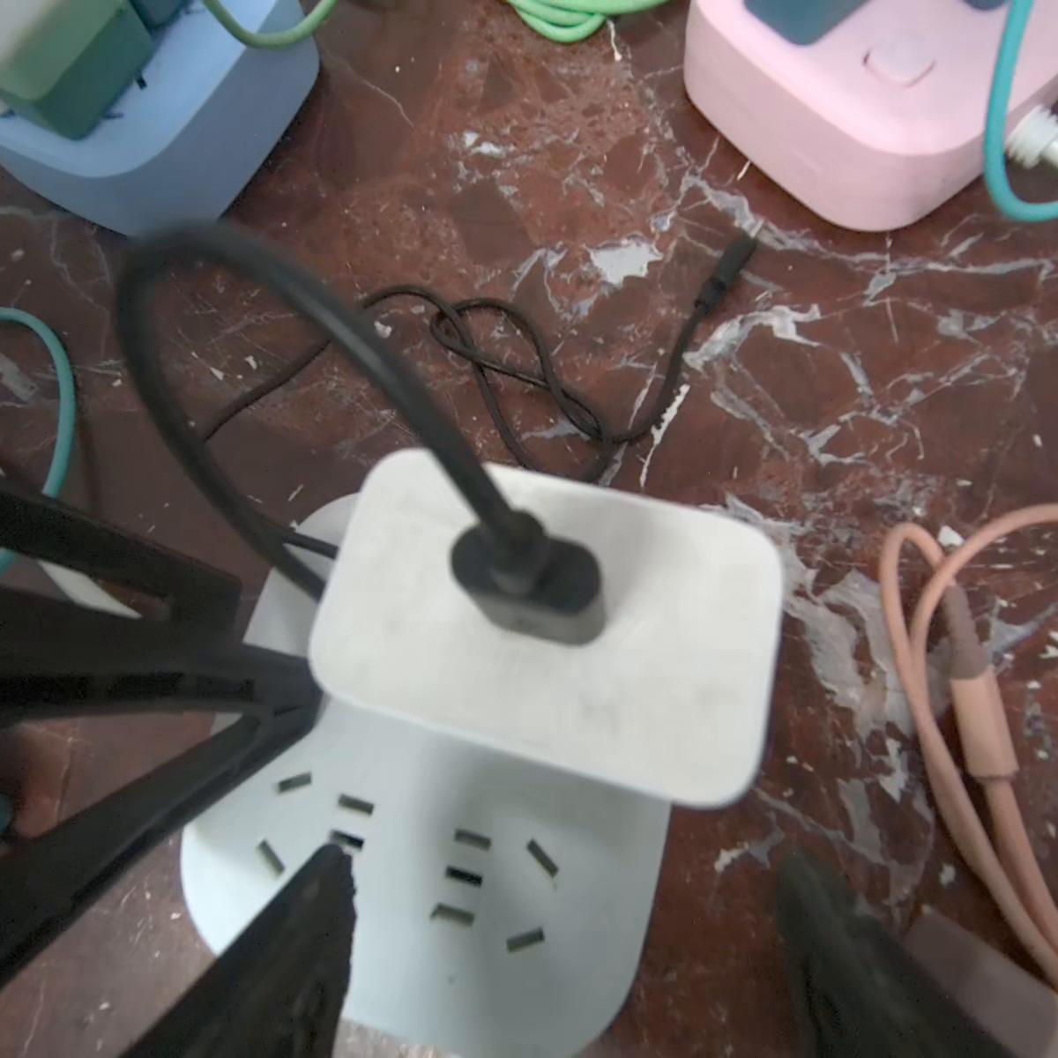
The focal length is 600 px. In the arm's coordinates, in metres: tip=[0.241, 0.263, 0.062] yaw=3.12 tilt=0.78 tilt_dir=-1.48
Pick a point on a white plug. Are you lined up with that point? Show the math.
White plug: at (544, 651)
Where the gripper would land, going straight down: (563, 847)
Offset right in the image ≈ 0.003 m
Offset up in the image ≈ 0.028 m
Image right, in the arm's axes = (cos(yaw), sin(yaw)) = (cos(3.12), sin(3.12)) = (-1.000, 0.022)
Image up, in the arm's axes = (-sin(yaw), cos(yaw)) = (-0.022, -1.000)
Move = offset right × image right + offset up × image up = 0.003 × (-1.000, 0.022) + 0.028 × (-0.022, -1.000) = (-0.004, -0.028) m
New position = tip + move = (0.241, 0.263) + (-0.004, -0.028) = (0.237, 0.235) m
Distance to move = √((-0.004)² + (-0.028)²) = 0.028 m
Lined up (within 0.02 m)? 0.028 ≥ 0.02, so no
